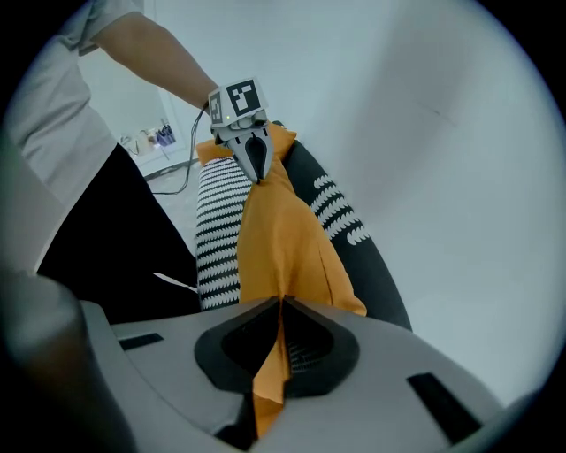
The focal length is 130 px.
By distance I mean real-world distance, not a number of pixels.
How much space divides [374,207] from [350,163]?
0.178 meters

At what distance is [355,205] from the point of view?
0.453m

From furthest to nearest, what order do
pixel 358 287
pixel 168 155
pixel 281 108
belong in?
pixel 168 155 → pixel 281 108 → pixel 358 287

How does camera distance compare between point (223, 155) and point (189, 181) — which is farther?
point (189, 181)

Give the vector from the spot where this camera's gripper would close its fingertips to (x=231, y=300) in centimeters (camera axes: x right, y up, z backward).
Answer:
(-21.8, -24.4, -39.7)

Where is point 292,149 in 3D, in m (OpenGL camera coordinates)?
(0.041, 0.439, -0.668)

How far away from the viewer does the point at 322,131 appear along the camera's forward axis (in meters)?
0.495

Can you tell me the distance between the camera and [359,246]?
40.5cm

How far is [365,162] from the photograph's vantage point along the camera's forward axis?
35.8cm

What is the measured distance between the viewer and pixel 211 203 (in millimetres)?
737

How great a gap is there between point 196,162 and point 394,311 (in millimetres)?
2230

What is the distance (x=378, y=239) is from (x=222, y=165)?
110.4 cm

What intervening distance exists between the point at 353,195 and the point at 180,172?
1.958 metres

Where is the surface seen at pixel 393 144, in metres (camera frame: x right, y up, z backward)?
(0.279, 0.220, -0.253)

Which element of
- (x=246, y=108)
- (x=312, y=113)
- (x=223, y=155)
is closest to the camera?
(x=246, y=108)

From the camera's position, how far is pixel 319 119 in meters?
0.479

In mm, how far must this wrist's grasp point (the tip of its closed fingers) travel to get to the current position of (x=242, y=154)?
247

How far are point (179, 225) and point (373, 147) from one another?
4.802 ft

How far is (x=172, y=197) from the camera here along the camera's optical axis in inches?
47.43

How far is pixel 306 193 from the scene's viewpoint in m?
0.592

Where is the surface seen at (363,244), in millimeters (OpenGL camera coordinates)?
(257, -48, -397)

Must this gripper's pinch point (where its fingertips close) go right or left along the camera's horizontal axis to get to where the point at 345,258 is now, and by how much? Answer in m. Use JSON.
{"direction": "right", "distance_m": 0.217}

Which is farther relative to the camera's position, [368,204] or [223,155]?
[223,155]

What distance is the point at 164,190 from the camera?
1.250 metres

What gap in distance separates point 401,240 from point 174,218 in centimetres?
161.4

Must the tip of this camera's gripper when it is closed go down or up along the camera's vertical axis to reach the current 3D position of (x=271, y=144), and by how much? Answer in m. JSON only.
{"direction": "up", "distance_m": 0.238}
